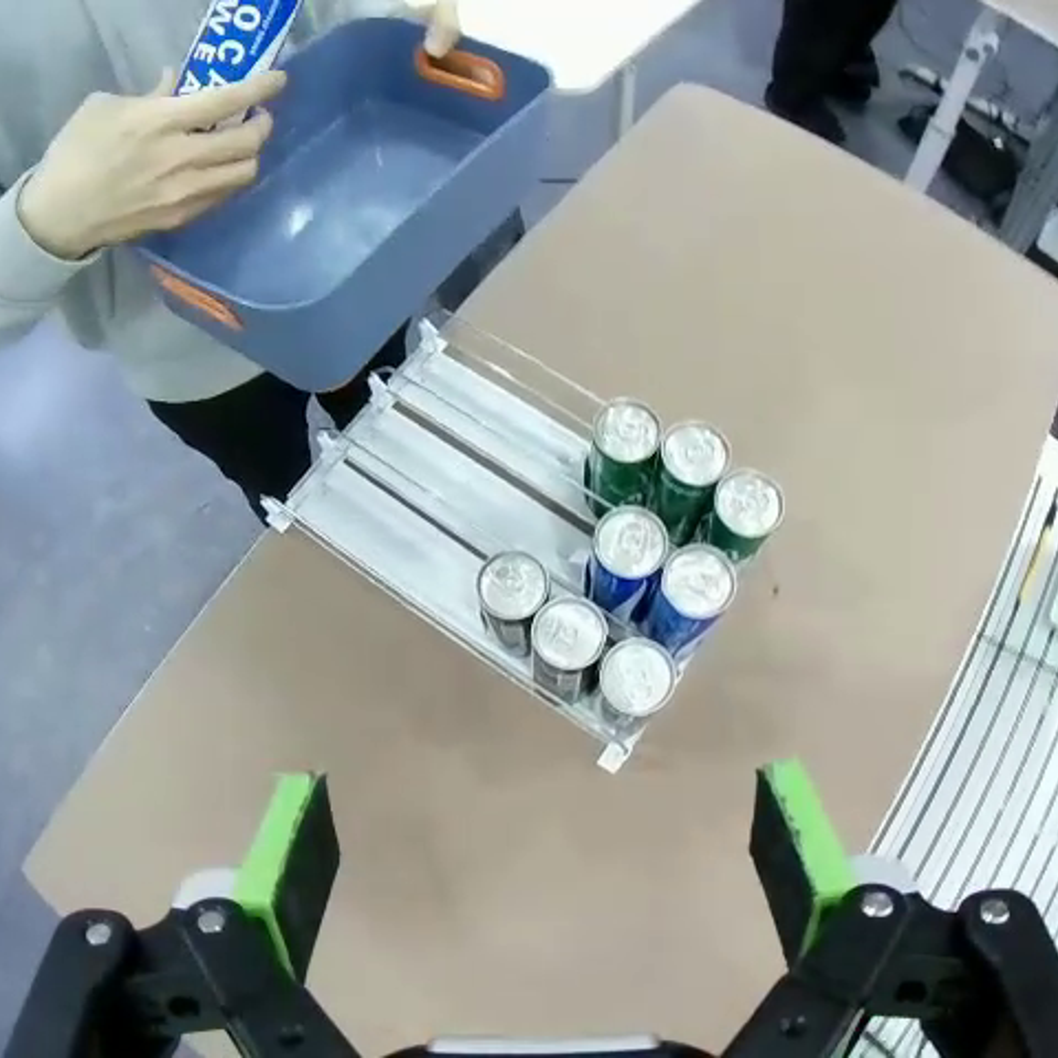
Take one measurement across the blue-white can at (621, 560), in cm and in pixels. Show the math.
Actual size ≈ 5.0 cm
Edges: (591, 552), (661, 572)
Size in pixels = √((661 − 591)² + (572 − 552)²) = 73 px
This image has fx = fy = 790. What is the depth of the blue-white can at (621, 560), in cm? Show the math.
Depth = focal length × actual size / size in pixels = 790 × 5.0 / 73 = 54.1 cm
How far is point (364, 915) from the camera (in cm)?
58.0
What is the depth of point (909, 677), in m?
0.652
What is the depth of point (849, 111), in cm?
218.9
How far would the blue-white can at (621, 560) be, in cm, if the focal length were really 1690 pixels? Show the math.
Depth = focal length × actual size / size in pixels = 1690 × 5.0 / 73 = 115.8 cm
